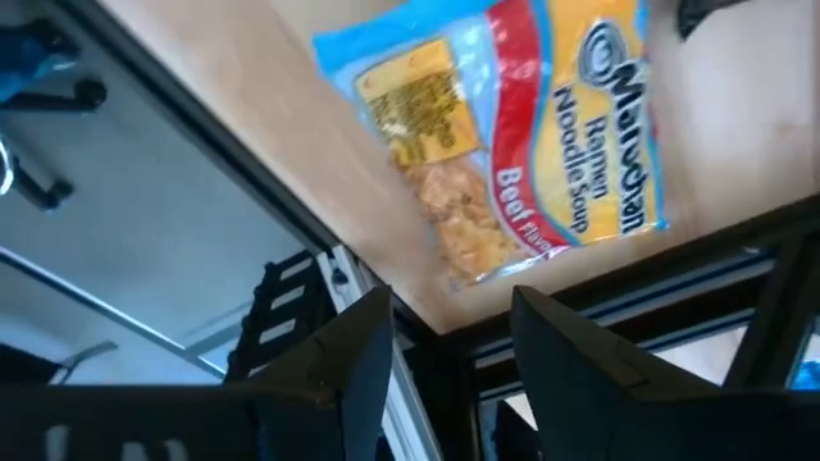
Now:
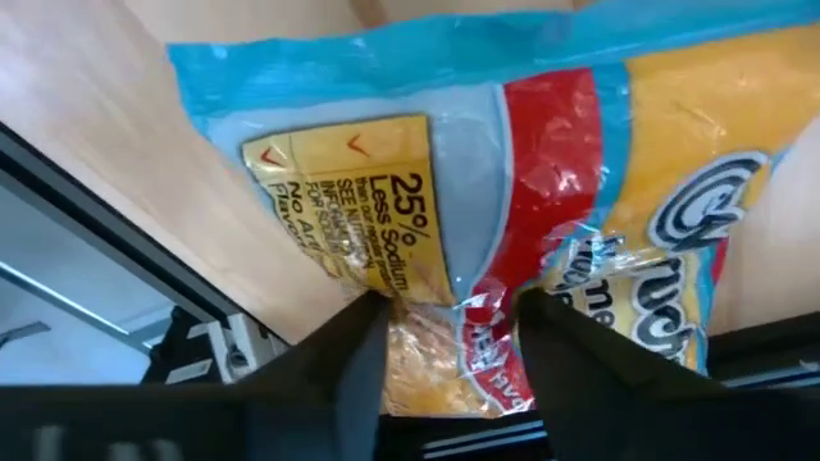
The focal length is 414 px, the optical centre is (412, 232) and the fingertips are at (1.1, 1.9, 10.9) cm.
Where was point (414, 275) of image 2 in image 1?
[457, 130]
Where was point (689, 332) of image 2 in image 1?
[646, 177]
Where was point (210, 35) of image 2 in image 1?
[327, 25]
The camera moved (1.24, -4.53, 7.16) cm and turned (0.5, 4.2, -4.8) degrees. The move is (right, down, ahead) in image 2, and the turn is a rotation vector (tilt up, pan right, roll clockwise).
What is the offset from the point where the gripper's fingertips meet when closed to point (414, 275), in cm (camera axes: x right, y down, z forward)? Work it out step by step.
Same point in image 1: (457, 130)
Lens distortion: small
Corrected for the turn = (457, 130) rotated by (-0.5, -4.2, 4.8) degrees = (435, 137)
Disparity in y = 137 - 275 = -138 px
Pixels from centre = 137 - 232 = -95 px
Depth = (focal length * move down - pixels from centre * move ahead) / disparity = (414 * (-4.53) - (-95) * 7.16) / (-138) = (-1875.42 - (-680.2)) / (-138) = -1195.22 / (-138) = 8.7 cm
Right of the camera = (x - centre x) * depth / focal length = (414 - 412) * 8.7 / 414 = 0.0 cm
Down from the camera = (y - centre y) * depth / focal length = (275 - 232) * 8.7 / 414 = 0.9 cm
From the fingertips = (right, down, depth) - fingertips = (0.0, 0.9, 8.7) - (1.1, 1.9, 10.9) = (-1.1, -1.0, -2.2) cm
Between the fingers? maybe
